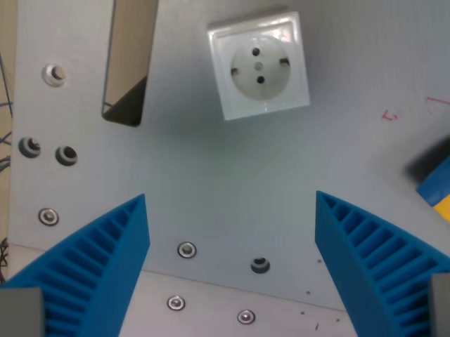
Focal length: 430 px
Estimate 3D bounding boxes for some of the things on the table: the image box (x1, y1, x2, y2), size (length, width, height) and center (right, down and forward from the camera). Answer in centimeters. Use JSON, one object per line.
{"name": "white power socket", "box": [208, 12, 309, 120], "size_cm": [6.0, 5.9, 5.0], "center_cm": [2.3, -7.5, 30.8]}

